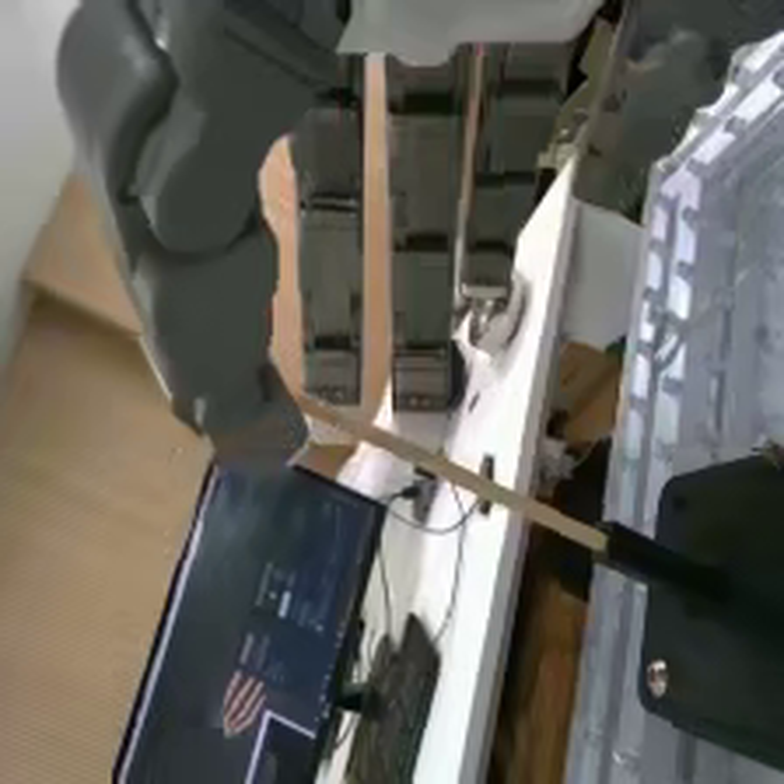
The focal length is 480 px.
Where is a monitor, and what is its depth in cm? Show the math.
Position in the image: (253, 614)
Edges: (165, 612), (345, 668)
Size in the image = √((345 − 165)² + (668 − 612)²) = 189 px
Actual size ≈ 32.2 cm
Distance = focal length × actual size ÷ size in the image = 480 × 32.2 ÷ 189 = 81.8 cm
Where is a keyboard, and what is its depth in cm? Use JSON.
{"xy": [397, 708], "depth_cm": 67.5}
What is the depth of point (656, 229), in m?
0.292
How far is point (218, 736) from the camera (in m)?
0.795
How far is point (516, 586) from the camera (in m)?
0.546
